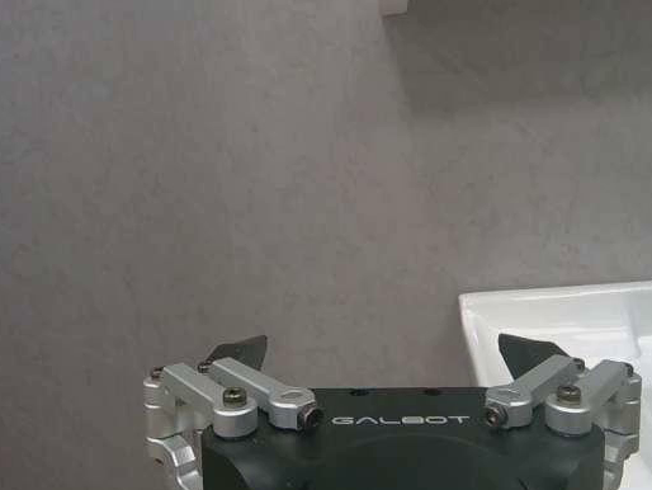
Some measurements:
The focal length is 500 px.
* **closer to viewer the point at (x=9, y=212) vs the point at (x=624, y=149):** the point at (x=624, y=149)
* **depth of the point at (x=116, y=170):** 10.2 cm
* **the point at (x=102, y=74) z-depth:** 9.8 cm
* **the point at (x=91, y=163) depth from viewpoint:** 10.3 cm
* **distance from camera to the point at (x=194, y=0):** 9.2 cm
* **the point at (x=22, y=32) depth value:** 9.9 cm
